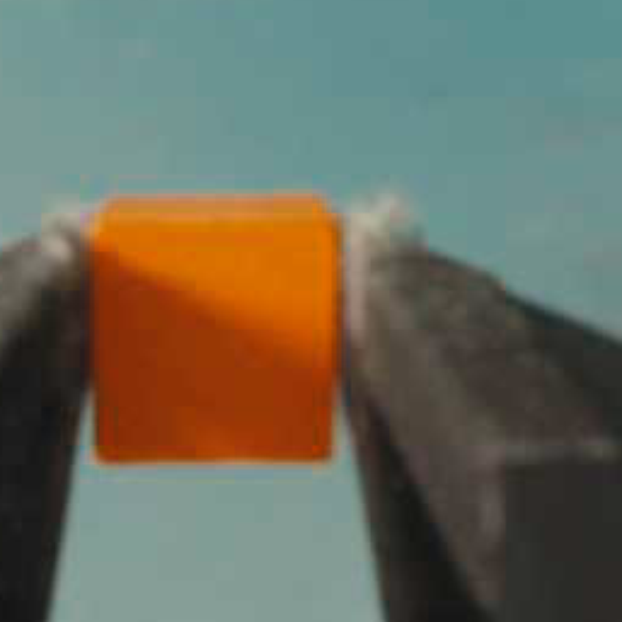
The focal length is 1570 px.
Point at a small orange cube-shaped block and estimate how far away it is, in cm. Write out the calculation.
Location: (214, 327)
Edge pixels: (214, 198), (218, 461)
Span in pixels = sqrt((218 - 214)^2 + (461 - 198)^2) = 263 px
True span: about 2.6 cm
Depth = focal length * true span / span in pixels = 1570 * 2.6 / 263 = 15.5 cm
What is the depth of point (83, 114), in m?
0.285
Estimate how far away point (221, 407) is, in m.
0.153
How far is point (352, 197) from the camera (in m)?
0.287
